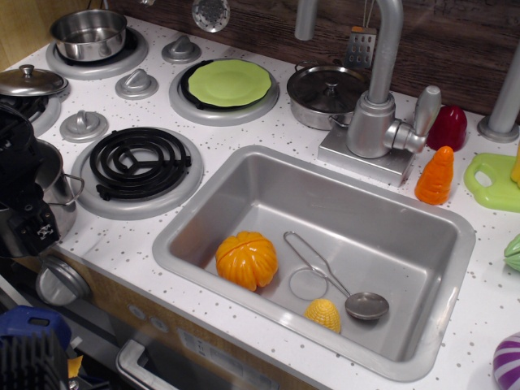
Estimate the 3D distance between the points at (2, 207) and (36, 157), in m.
0.080
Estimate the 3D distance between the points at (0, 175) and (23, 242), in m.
0.052
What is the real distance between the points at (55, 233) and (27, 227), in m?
0.032
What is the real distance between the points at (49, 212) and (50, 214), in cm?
0.3
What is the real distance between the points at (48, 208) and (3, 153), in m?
0.050
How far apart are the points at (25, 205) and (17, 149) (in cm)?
4.0
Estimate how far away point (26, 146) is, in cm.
35.0
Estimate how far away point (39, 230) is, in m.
0.350
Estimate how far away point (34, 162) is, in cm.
36.3
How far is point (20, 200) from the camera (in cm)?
34.4
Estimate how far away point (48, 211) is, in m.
0.363
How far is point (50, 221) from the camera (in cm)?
37.0
